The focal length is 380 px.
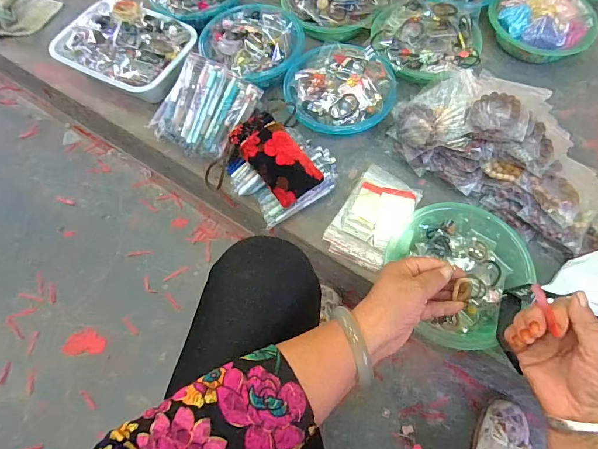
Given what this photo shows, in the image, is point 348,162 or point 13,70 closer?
point 348,162

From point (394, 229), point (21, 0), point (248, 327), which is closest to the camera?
point (248, 327)

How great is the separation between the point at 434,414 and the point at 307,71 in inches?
29.16

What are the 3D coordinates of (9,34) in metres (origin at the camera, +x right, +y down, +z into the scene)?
(-0.711, -0.472, 0.988)

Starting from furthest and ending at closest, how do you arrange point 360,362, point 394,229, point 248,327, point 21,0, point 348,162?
point 21,0, point 348,162, point 394,229, point 248,327, point 360,362

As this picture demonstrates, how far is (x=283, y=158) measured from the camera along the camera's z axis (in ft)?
2.192

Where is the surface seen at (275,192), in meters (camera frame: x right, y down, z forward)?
(-0.040, -0.058, 0.671)

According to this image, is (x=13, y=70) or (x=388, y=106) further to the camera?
(x=13, y=70)

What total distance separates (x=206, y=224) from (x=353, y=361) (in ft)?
2.245

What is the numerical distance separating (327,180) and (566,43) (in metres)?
0.621

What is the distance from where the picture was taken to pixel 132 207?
993 millimetres

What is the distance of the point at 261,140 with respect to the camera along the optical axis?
68.5cm

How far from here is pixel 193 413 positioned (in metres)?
0.307

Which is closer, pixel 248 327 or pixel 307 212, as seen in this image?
pixel 248 327

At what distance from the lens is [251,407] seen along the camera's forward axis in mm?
308

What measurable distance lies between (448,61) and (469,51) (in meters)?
0.047

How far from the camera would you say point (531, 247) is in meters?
0.668

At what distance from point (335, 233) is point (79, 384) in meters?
0.619

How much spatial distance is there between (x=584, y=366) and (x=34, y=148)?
1.306 metres

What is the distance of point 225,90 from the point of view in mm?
729

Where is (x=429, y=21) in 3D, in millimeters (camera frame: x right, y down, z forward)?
(284, -438, 774)

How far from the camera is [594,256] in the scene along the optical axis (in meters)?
0.596

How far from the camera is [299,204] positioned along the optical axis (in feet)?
2.330
